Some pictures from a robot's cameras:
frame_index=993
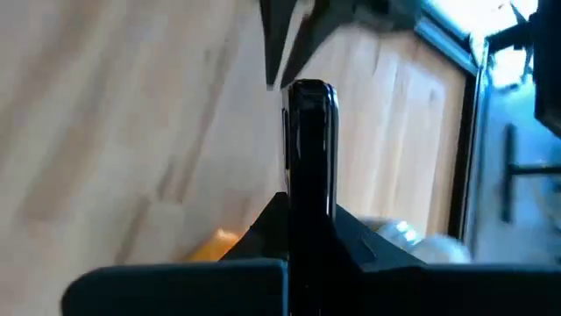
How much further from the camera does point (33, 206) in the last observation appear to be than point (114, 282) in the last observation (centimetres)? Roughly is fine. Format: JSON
{"result_cm": 22}

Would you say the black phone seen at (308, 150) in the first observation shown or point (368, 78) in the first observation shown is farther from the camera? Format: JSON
{"result": "point (368, 78) in the first observation shown"}

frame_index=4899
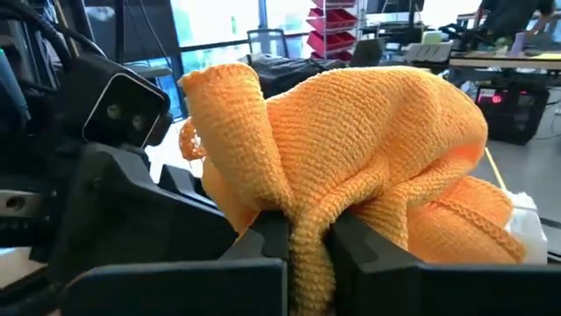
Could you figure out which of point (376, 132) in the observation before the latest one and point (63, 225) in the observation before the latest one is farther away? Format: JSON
{"result": "point (376, 132) in the observation before the latest one"}

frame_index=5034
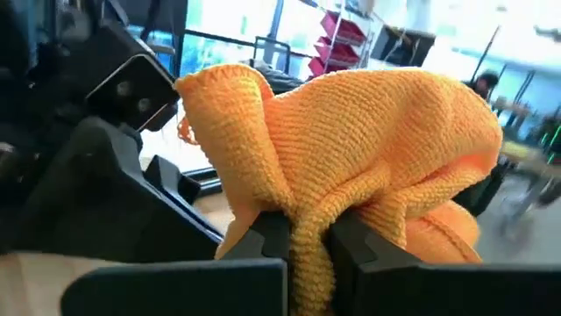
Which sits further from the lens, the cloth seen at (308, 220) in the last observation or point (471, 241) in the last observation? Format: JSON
{"result": "point (471, 241) in the last observation"}

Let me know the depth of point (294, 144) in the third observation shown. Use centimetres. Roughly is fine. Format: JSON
{"result_cm": 9}

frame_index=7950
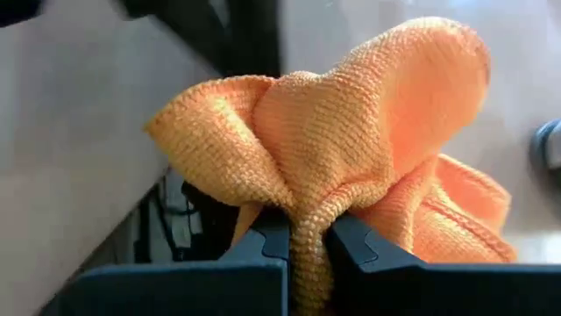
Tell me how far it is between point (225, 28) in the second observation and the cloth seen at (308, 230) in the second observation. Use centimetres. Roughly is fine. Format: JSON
{"result_cm": 384}

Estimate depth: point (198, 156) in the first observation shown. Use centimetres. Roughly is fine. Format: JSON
{"result_cm": 33}

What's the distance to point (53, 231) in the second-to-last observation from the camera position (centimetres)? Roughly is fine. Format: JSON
{"result_cm": 11}

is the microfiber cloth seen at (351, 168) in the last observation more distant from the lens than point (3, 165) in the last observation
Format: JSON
{"result": false}

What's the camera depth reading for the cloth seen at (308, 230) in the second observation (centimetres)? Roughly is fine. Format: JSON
{"result_cm": 8}

